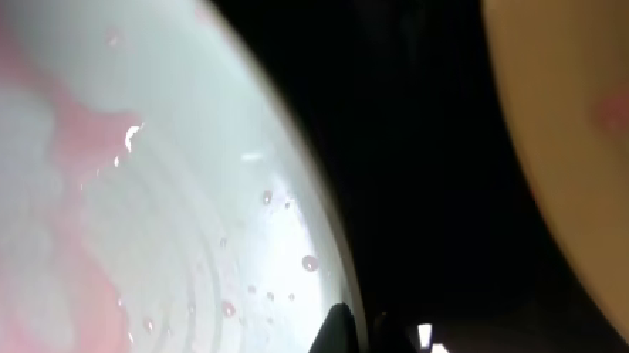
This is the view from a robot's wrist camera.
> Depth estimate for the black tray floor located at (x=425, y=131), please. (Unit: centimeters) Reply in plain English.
From the lens, the black tray floor located at (x=425, y=131) is about 8.2 centimeters away.
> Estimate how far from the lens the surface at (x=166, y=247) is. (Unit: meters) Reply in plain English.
The range from the camera to the surface at (x=166, y=247) is 0.111 meters.
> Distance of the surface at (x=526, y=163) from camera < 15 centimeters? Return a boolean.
true
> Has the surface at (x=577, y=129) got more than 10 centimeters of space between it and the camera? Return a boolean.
false
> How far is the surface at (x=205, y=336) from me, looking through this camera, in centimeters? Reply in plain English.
From the viewpoint of this photo, the surface at (x=205, y=336) is 11.4 centimeters away.
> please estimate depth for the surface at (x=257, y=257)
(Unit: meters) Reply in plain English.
The camera is separated from the surface at (x=257, y=257) by 0.102 meters.
